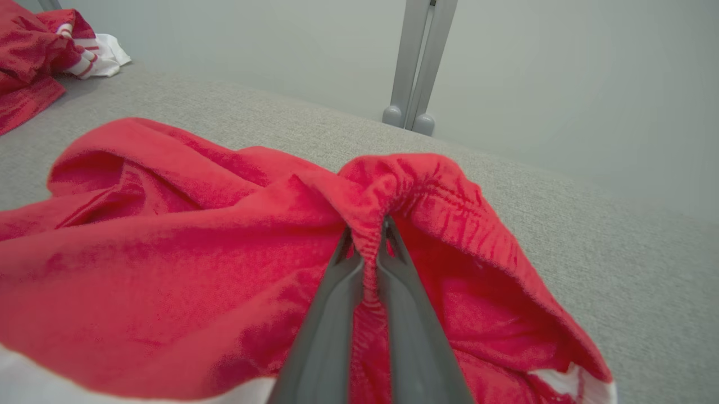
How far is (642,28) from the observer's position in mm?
352

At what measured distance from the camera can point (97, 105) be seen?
254 mm

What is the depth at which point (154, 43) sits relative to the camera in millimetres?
686

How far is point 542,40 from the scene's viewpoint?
1.330 feet

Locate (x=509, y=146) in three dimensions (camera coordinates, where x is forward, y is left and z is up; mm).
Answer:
(534, -290, 104)

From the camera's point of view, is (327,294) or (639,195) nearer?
(327,294)

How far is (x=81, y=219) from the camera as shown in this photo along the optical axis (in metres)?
0.127

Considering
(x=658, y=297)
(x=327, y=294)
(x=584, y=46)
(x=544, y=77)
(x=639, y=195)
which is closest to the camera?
(x=327, y=294)

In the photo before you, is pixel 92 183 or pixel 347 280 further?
pixel 92 183

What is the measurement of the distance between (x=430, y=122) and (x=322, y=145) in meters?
0.377

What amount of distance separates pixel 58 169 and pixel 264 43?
1.801 feet

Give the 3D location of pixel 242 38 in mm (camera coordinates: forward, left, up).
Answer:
(588, 249, 347)

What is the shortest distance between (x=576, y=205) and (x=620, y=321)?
101mm

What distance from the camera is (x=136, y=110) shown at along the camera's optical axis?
0.250 m

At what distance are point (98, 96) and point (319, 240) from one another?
1.015ft

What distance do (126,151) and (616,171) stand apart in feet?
2.224

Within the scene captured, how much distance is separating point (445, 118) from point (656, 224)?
0.378m

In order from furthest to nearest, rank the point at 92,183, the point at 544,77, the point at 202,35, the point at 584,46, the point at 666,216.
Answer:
the point at 202,35, the point at 544,77, the point at 584,46, the point at 666,216, the point at 92,183

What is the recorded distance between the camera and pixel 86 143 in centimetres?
12.4

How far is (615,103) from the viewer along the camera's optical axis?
1.384ft

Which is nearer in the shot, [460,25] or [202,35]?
[460,25]

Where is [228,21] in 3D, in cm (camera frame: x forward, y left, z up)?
(57.4, 27.5, 37.6)

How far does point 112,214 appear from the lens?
0.131m
